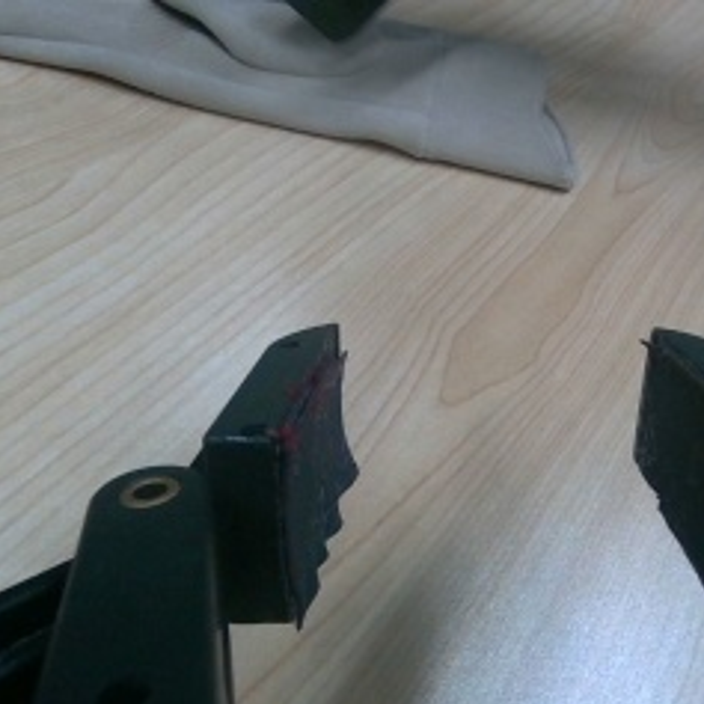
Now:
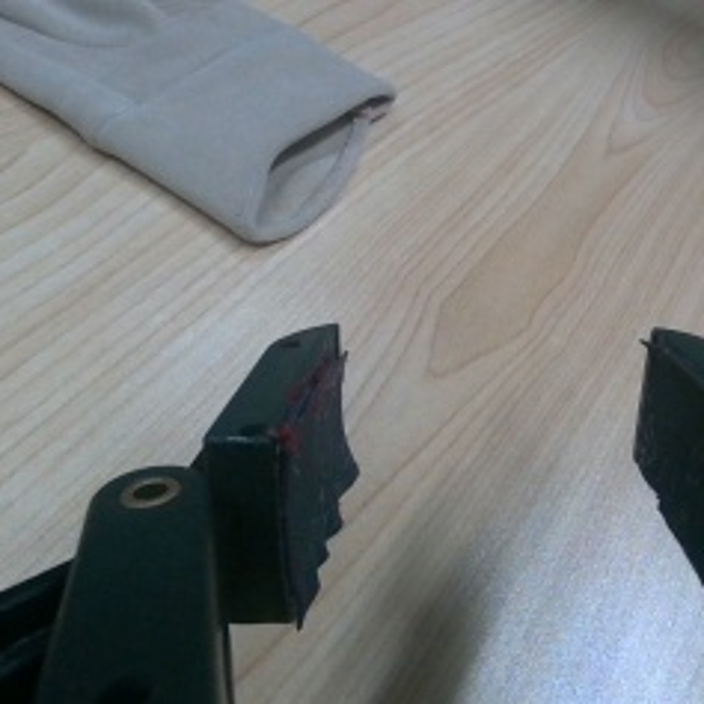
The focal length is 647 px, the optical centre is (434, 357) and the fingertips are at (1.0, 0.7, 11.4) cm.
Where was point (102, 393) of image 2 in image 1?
[140, 410]
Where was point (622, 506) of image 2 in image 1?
[617, 533]
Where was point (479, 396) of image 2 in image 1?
[487, 425]
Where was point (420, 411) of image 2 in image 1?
[431, 437]
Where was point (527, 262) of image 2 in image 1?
[535, 298]
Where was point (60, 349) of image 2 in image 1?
[102, 367]
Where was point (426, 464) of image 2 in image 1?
[435, 488]
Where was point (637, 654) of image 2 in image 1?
[625, 672]
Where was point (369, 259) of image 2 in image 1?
[389, 290]
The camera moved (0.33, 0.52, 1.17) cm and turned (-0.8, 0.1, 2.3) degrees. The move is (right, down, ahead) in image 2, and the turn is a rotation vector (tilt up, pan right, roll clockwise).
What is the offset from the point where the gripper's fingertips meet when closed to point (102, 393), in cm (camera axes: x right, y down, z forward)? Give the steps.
In image 1: (140, 410)
Lens distortion: small
With the camera's turn undone = (140, 410) rotated by (0.8, -0.1, -2.3) degrees = (141, 413)
Shift in x = 141 − 102 = 39 px
Pixels from centre = 141 − 434 = -293 px
Depth = (focal length × move right − pixels from centre × move ahead) ÷ shift = (647 × 0.33 − (-293) × 1.17) ÷ 39 = (213.51 − (-342.81)) ÷ 39 = 556.32 ÷ 39 = 14.3 cm
Right of the camera = (x − centre x) × depth ÷ focal length = (102 − 434) × 14.3 ÷ 647 = -7.3 cm
Down from the camera = (y − centre y) × depth ÷ focal length = (393 − 357) × 14.3 ÷ 647 = 0.8 cm
From the fingertips = (right, down, depth) − fingertips = (-7.3, 0.8, 14.3) − (1.0, 0.7, 11.4) = (-8.3, 0.1, 2.9) cm
Would closing now pinch that exact spot? no
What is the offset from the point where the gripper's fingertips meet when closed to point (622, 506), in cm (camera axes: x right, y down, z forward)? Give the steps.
In image 1: (617, 533)
Lens distortion: small
With the camera's turn undone = (617, 533) rotated by (0.8, -0.1, -2.3) degrees = (622, 516)
Shift in y = 516 − 506 = 10 px
Pixels from centre = 516 − 357 = 159 px
Depth = (focal length × move down − pixels from centre × move ahead) ÷ shift = (647 × 0.52 − 159 × 1.17) ÷ 10 = (336.44 − 186.03) ÷ 10 = 150.41 ÷ 10 = 15.0 cm
Right of the camera = (x − centre x) × depth ÷ focal length = (622 − 434) × 15.0 ÷ 647 = 4.4 cm
Down from the camera = (y − centre y) × depth ÷ focal length = (506 − 357) × 15.0 ÷ 647 = 3.5 cm
From the fingertips = (right, down, depth) − fingertips = (4.4, 3.5, 15.0) − (1.0, 0.7, 11.4) = (3.4, 2.8, 3.6) cm
Would closing now pinch that exact spot? no
